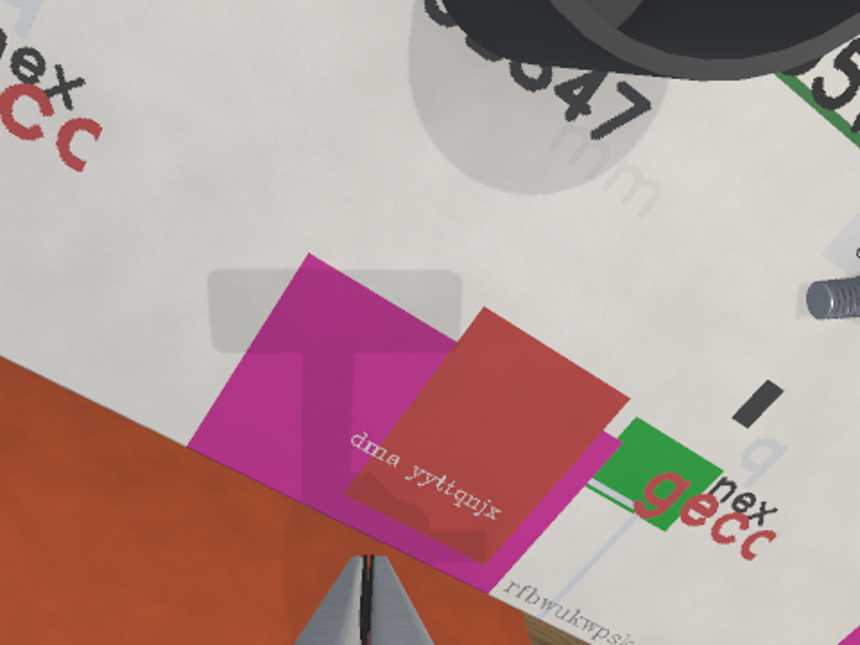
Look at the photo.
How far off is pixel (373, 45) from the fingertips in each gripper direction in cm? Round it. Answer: 0 to the right / 11 up / 10 forward
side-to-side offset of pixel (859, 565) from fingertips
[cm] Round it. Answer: 21 to the right
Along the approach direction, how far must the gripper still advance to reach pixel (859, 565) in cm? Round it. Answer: 10
